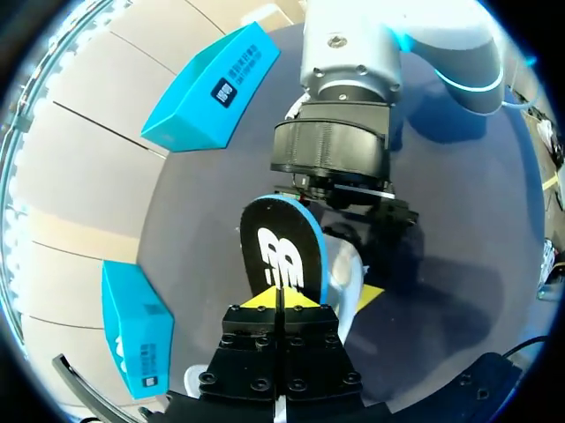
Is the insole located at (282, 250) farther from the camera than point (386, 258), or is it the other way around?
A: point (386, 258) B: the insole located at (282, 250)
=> A: point (386, 258)
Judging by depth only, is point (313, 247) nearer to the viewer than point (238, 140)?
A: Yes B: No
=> A: Yes
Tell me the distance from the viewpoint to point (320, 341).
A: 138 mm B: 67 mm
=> B: 67 mm
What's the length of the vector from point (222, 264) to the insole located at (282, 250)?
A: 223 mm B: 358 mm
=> A: 223 mm
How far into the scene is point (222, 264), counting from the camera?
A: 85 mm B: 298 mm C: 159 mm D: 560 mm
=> B: 298 mm
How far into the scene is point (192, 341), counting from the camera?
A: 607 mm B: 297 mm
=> B: 297 mm
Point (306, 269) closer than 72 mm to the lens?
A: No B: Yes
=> A: No
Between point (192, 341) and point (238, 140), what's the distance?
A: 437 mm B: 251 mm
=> A: 437 mm
